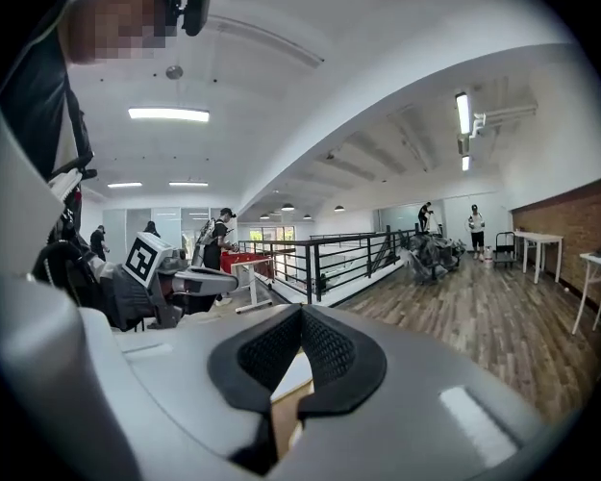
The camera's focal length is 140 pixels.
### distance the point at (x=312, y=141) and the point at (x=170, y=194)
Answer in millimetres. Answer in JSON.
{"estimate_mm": 5598}

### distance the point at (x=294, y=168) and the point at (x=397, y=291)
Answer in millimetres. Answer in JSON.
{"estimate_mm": 2717}

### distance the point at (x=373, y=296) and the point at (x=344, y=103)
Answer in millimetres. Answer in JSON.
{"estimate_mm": 2682}

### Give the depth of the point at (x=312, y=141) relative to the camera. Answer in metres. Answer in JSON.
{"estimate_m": 1.551}

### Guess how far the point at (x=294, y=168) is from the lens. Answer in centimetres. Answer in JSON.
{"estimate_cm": 214.9}

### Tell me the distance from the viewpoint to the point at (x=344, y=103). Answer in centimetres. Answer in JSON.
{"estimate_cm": 107.4}

